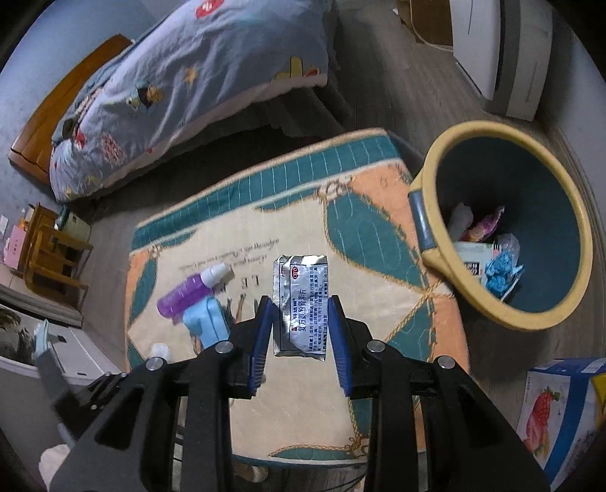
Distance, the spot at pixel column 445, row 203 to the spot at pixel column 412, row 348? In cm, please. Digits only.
26.4
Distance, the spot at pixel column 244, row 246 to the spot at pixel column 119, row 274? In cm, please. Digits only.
87.3
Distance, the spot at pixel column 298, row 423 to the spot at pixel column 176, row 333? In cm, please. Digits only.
20.9
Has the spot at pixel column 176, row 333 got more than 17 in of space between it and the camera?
Nope
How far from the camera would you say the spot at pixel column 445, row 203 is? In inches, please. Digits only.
13.1
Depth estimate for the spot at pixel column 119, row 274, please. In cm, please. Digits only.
78.6
